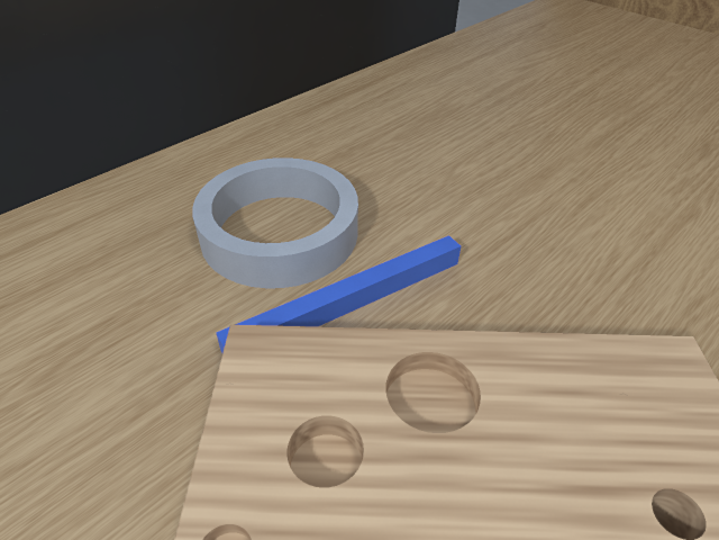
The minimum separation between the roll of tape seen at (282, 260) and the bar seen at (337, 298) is 2 centimetres.
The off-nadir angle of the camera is 46°.
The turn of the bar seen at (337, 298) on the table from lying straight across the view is 32°.
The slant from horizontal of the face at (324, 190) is 90°.
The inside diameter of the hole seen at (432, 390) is 4 centimetres.
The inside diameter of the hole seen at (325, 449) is 3 centimetres.
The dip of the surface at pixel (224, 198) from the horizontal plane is 90°.
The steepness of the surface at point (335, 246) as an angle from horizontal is 90°.
